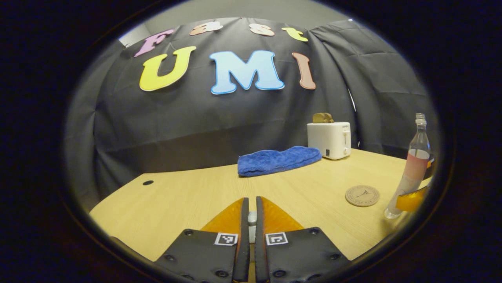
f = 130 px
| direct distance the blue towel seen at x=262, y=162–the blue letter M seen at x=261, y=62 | 61 cm. |
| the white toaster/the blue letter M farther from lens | The blue letter M. |
